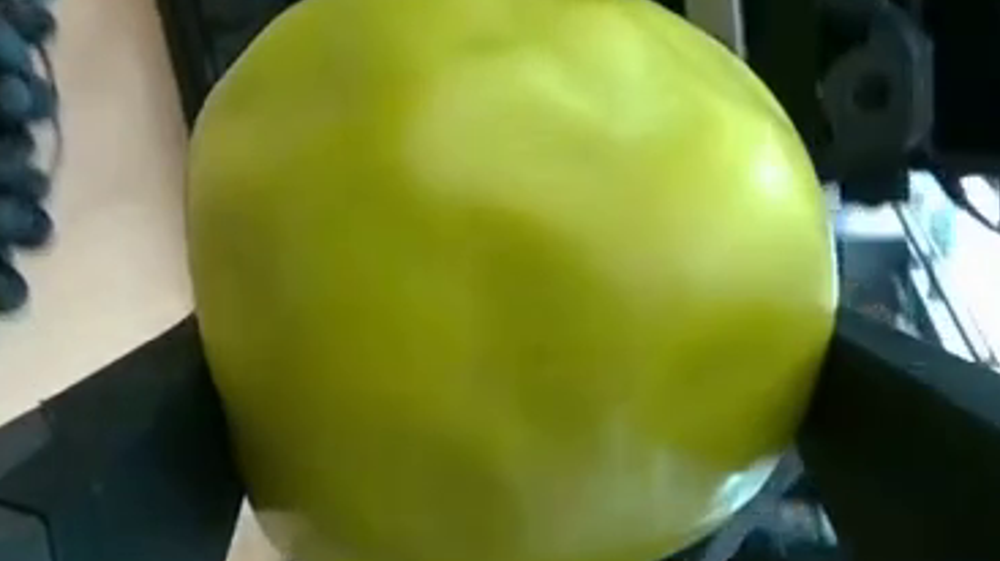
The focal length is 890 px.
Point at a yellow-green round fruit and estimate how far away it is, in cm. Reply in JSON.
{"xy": [510, 213], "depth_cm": 7.7}
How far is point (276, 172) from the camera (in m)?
0.079
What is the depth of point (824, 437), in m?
0.092
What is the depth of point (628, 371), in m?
0.079
